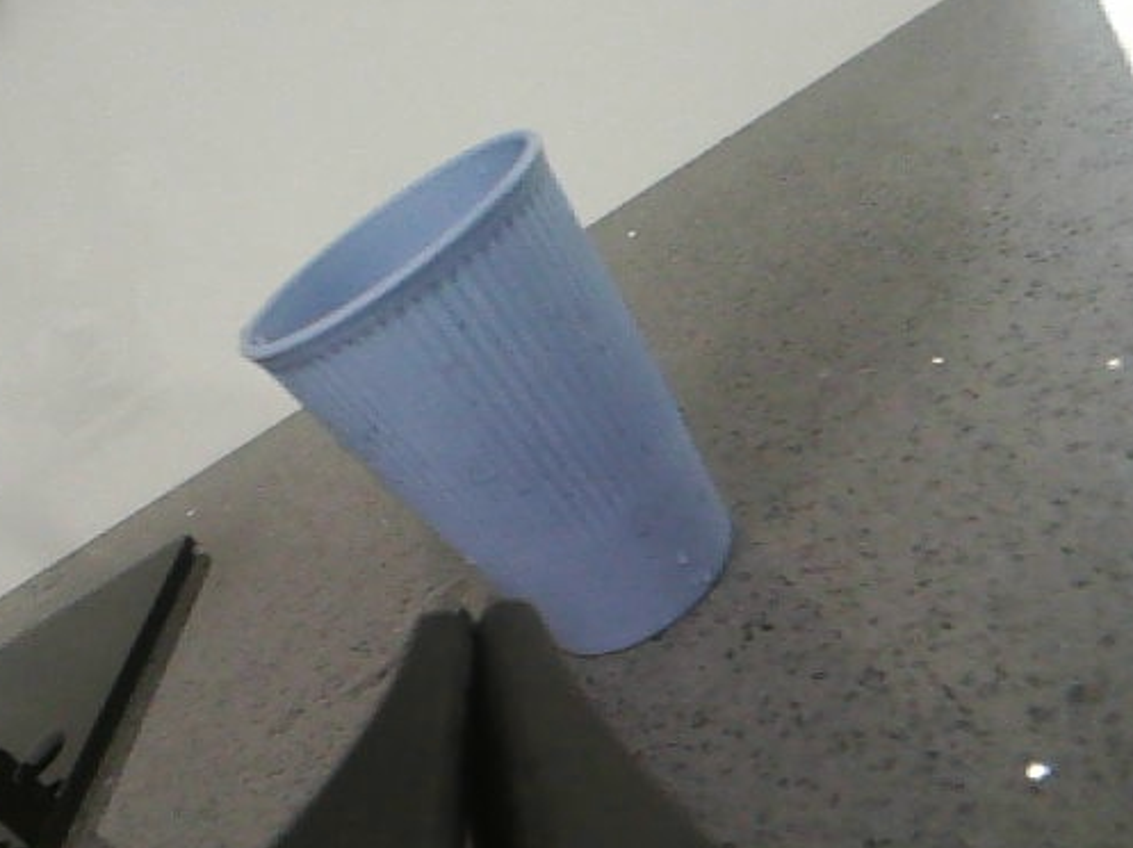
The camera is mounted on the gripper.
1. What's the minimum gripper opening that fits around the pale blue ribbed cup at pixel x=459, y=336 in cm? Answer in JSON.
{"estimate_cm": 6.3}
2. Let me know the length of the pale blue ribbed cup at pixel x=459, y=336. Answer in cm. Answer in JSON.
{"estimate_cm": 12.6}
